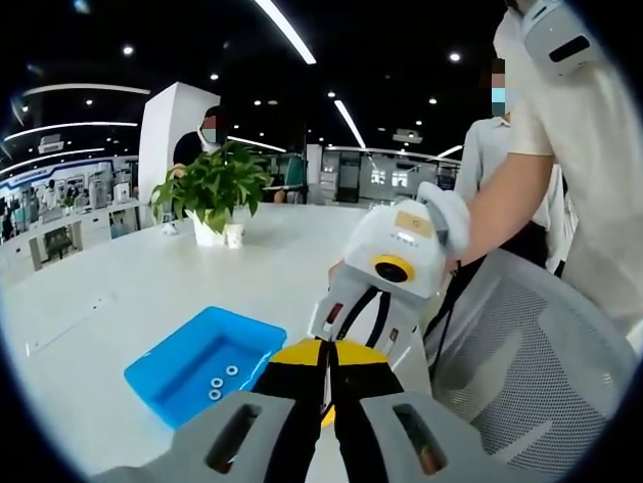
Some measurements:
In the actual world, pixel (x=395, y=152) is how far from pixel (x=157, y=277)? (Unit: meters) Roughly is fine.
About 5.28 meters
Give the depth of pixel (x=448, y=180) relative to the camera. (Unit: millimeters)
About 4610 millimeters
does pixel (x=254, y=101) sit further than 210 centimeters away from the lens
Yes
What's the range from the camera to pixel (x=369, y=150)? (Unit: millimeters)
About 4925 millimeters
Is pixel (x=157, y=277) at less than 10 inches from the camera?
No
